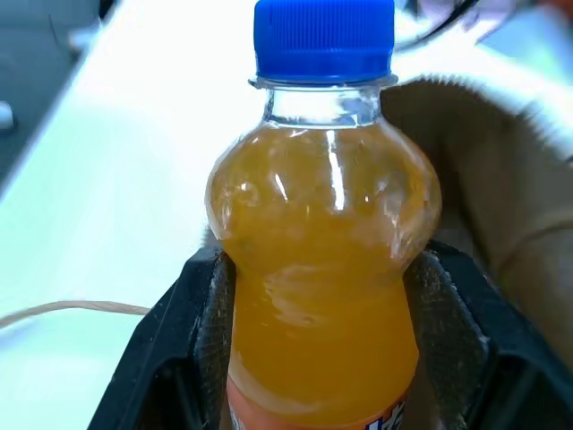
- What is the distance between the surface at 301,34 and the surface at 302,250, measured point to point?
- 0.043 meters
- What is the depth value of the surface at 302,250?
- 0.076 meters
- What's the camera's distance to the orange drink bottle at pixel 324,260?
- 0.076 meters
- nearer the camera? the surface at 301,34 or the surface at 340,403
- the surface at 301,34
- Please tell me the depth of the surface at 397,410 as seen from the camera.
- 0.099 meters
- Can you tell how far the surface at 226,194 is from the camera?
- 0.082 meters
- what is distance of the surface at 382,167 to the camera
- 0.077 meters
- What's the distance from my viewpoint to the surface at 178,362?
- 0.059 meters
